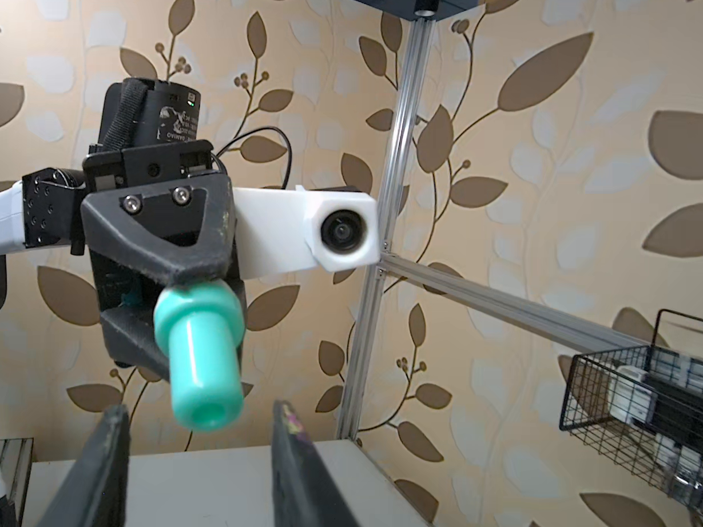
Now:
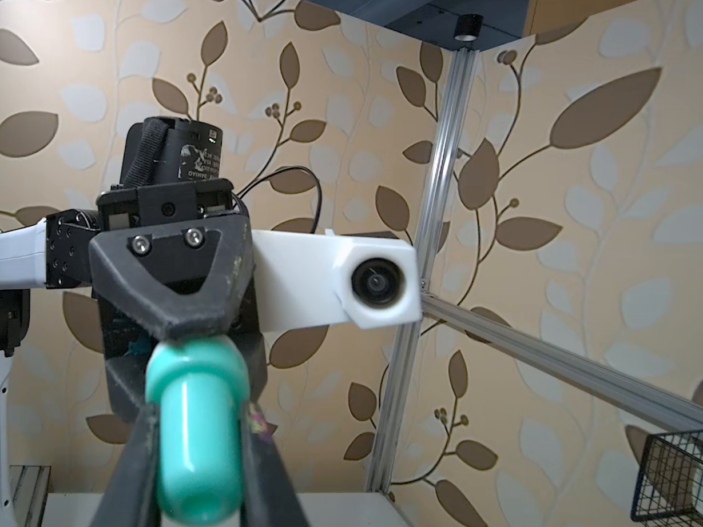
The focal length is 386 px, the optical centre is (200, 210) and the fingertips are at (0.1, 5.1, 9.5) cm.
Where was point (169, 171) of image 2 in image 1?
[148, 132]
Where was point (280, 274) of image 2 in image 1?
[257, 228]
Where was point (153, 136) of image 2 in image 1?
[132, 97]
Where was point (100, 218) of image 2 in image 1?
[83, 178]
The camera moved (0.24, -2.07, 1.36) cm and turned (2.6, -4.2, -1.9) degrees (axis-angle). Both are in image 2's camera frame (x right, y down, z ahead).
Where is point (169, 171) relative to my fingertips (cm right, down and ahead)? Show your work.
Match in image 1: (148, 132)
Lens distortion: small, but non-square pixels can throw off triangulation
Depth by eye ≈ 25.5 cm
Right of the camera ≈ -2.1 cm
Down from the camera ≈ -2.4 cm
From the fingertips = (right, down, depth) - fingertips = (-2.1, -2.4, 25.5) - (0.1, 5.1, 9.5) = (-2.2, -7.5, 16.0) cm
Would the fingertips close on that exact spot? no
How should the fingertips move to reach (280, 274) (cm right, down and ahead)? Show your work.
Match in image 1: (257, 228)
Lens distortion: small, but non-square pixels can throw off triangulation
Depth by eye ≈ 19.6 cm
Right of the camera ≈ 4.1 cm
Down from the camera ≈ 3.1 cm
From the fingertips = (right, down, depth) - fingertips = (4.1, 3.1, 19.6) - (0.1, 5.1, 9.5) = (4.0, -2.0, 10.1) cm
Would the fingertips close on that exact spot? no
